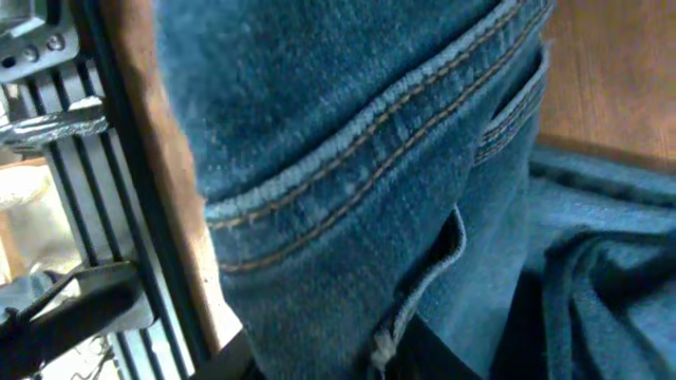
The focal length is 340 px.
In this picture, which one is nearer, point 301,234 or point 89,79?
point 301,234

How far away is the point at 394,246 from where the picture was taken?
78 mm

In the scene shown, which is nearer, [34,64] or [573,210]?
[573,210]

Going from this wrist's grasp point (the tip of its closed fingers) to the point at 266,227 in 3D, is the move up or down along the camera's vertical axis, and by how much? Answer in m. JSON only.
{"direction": "up", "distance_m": 0.028}

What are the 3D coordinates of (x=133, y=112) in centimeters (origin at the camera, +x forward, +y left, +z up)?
(22.4, 13.2, 5.0)

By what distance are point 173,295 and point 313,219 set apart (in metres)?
0.21

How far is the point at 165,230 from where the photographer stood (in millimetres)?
231

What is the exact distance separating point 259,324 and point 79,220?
0.785 ft

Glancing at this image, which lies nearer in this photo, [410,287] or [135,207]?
[410,287]

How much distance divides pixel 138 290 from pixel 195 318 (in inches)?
1.68

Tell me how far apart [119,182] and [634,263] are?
30.7cm

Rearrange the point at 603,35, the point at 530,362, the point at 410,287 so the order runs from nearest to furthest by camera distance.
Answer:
the point at 410,287, the point at 603,35, the point at 530,362

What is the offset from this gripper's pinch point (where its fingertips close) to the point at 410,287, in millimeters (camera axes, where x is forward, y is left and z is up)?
(-12, -18, 11)

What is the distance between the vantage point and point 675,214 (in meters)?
0.17

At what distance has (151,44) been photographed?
214 mm

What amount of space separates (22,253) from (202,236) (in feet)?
0.47

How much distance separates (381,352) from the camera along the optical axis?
70 millimetres

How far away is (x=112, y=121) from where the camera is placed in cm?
21.4

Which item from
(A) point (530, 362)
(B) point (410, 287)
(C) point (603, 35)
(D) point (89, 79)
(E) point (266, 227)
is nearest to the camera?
(E) point (266, 227)

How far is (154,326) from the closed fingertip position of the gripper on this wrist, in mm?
201

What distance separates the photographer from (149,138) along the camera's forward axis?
0.23m

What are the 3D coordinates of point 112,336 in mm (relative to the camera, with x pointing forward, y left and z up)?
(246, 161, -107)

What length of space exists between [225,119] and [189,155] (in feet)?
0.60

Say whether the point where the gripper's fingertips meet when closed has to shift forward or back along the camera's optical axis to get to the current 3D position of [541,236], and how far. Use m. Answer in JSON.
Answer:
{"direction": "forward", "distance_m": 0.091}

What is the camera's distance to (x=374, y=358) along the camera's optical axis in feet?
0.23

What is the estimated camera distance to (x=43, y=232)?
0.804ft

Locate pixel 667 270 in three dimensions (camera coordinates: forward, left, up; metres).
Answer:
(0.176, -0.172, -0.043)
